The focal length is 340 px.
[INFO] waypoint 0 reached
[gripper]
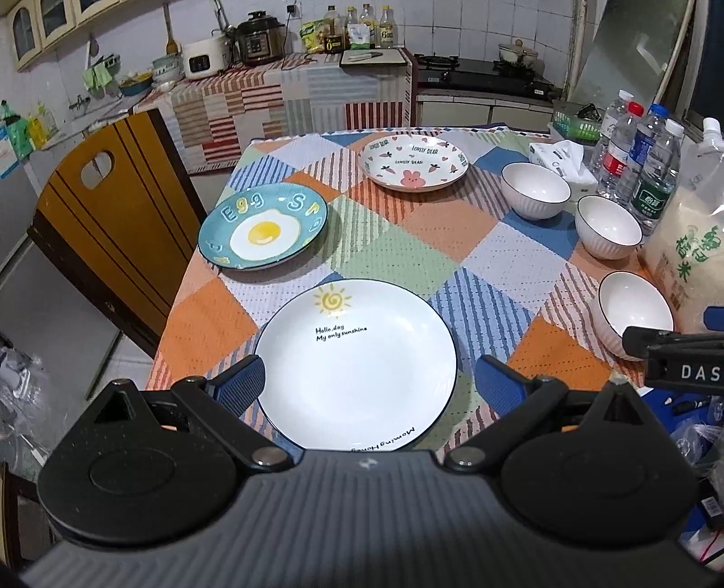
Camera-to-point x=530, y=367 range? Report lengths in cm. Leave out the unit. 33.0
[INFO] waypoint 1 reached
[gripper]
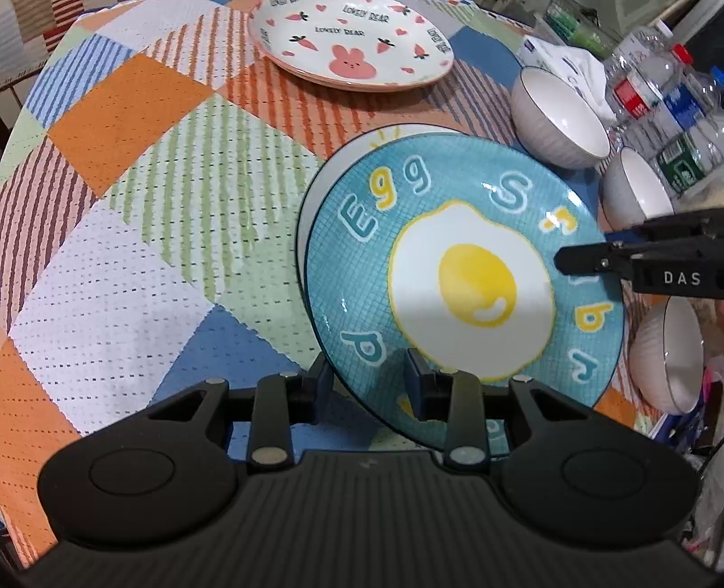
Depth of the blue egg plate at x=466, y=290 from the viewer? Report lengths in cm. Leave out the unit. 18.6
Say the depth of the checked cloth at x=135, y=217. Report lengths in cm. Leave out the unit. 18.0
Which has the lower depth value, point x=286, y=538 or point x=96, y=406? point x=286, y=538
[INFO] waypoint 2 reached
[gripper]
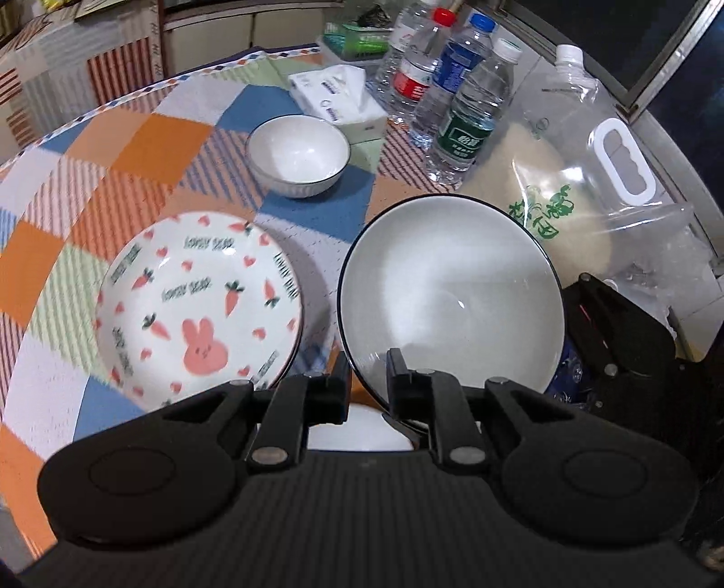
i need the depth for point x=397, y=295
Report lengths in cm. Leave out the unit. 17.5
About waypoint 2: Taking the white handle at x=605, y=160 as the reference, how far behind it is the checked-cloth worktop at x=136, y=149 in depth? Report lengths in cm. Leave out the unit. 9.9
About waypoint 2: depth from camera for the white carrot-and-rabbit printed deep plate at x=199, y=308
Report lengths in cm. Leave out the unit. 29.4
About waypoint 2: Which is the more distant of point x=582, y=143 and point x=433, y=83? point x=433, y=83
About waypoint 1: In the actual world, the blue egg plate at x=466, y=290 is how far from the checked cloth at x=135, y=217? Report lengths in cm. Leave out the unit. 21.3
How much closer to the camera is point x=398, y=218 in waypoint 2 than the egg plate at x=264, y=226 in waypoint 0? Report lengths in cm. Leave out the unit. 33.6
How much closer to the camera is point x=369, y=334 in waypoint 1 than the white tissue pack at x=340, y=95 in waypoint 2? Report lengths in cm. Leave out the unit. 25.9
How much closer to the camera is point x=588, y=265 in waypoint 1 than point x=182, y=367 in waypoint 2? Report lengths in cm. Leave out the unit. 9.3
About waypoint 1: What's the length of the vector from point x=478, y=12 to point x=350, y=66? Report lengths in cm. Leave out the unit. 33.9
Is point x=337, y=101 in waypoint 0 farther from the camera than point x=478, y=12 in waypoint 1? yes
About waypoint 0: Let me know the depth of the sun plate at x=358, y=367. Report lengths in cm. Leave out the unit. 34.5
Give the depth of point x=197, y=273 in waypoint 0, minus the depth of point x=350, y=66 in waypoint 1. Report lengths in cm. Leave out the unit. 19.3
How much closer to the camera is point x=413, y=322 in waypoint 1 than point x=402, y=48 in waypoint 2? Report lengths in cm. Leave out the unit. 25.4
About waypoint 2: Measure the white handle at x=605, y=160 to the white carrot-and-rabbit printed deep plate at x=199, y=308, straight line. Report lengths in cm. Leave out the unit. 44.1
